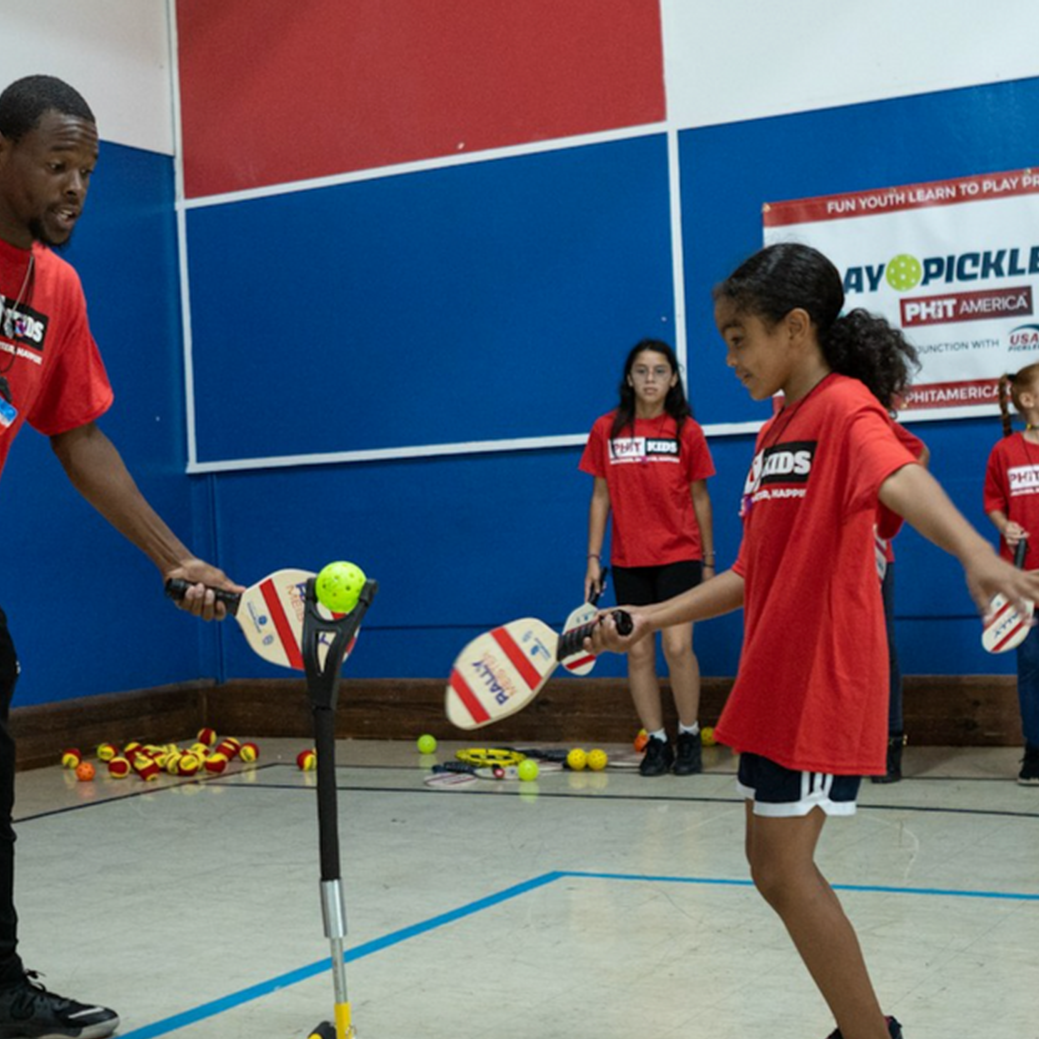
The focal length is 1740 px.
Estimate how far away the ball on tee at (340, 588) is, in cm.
327.1
